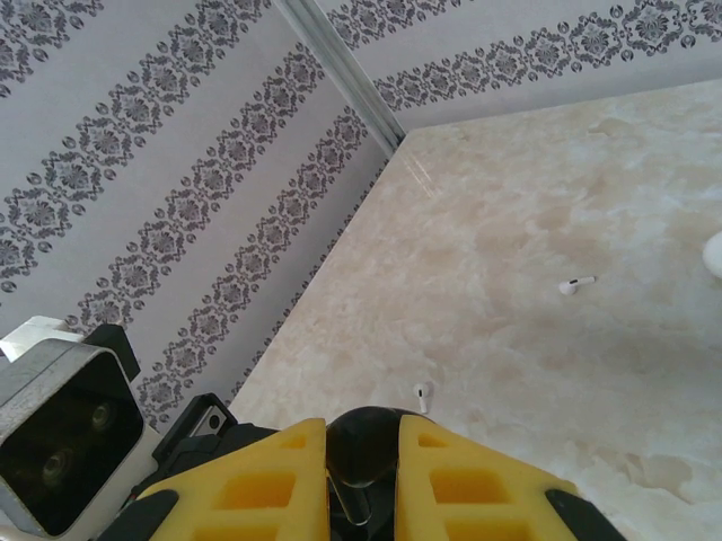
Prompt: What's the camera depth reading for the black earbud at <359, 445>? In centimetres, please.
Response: ~8.3 cm

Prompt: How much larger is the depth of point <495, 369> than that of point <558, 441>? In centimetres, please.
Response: ~7.2 cm

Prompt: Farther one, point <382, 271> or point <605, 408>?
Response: Point <382, 271>

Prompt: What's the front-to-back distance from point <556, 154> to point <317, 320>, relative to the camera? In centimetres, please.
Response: ~9.5 cm

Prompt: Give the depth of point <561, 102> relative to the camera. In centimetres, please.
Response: ~61.7 cm

